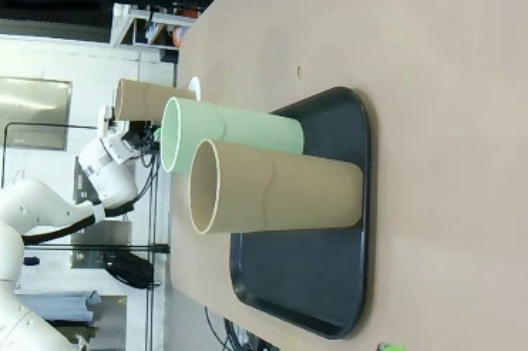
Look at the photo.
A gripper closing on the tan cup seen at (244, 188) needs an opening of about 7.0 cm.
